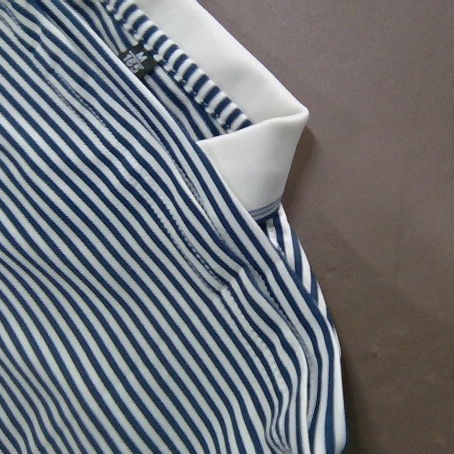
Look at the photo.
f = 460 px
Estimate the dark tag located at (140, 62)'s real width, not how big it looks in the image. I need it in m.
0.014

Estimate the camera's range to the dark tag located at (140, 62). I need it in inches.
7.9

